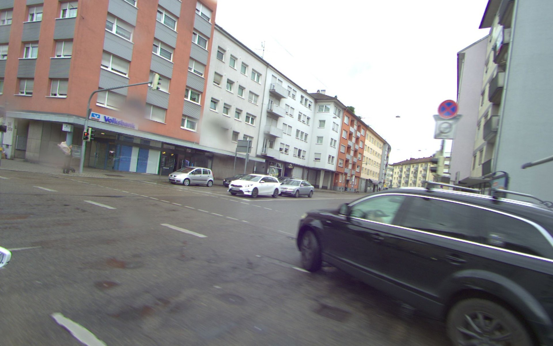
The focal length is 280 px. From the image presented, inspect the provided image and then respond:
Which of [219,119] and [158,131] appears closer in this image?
[158,131]

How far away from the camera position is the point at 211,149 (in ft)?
99.1

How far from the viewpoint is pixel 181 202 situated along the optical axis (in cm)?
1152

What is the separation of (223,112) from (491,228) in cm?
3297

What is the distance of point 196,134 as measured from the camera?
29762mm

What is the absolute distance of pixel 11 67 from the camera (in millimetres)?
22602

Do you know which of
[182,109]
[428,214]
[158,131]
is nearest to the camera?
[428,214]

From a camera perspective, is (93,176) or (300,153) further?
(300,153)

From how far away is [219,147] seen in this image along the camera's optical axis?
33.3 m

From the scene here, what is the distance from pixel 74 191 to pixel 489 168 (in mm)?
23478

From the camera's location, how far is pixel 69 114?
66.0 ft

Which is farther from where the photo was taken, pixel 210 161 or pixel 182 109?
pixel 210 161

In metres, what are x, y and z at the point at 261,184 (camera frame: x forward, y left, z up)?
(18.27, 1.08, -0.25)

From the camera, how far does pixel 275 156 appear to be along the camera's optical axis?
137ft

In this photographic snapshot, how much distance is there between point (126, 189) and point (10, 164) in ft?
39.0

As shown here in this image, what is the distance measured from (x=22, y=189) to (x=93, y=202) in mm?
2782

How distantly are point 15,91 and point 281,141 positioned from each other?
101 ft

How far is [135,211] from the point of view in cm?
830

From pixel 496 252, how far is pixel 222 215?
26.7 ft

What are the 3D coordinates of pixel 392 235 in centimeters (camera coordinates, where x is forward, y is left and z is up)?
(359, -145, -66)

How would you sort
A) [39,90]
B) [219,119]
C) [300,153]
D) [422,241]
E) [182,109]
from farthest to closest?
1. [300,153]
2. [219,119]
3. [182,109]
4. [39,90]
5. [422,241]

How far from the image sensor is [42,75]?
69.5 ft

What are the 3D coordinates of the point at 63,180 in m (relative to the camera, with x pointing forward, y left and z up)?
(14.19, 10.69, 0.00)
